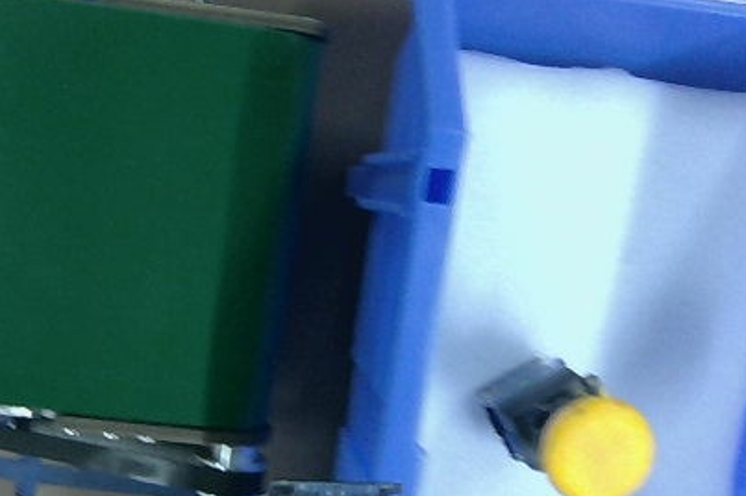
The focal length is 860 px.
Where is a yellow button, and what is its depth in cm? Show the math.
Pixel: (596, 446)
Endpoints: (549, 475), (648, 425)
Apparent size = sqrt((648 - 549)^2 + (475 - 425)^2) = 111 px
Physical size ≈ 4.1 cm
Depth = focal length * physical size / apparent size = 860 * 4.1 / 111 = 31.8 cm
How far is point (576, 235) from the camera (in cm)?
36.3
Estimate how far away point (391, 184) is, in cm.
29.3
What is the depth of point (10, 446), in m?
0.337
